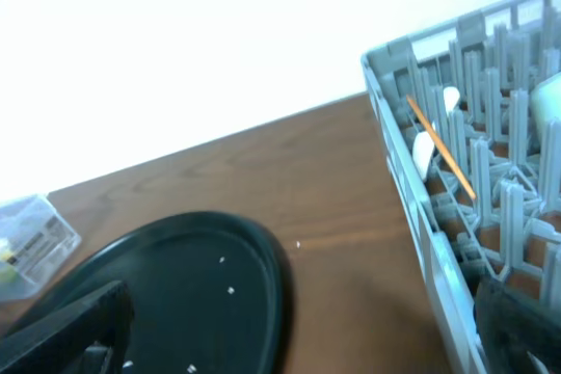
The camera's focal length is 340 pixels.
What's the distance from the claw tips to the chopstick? Around 13.6 inches.
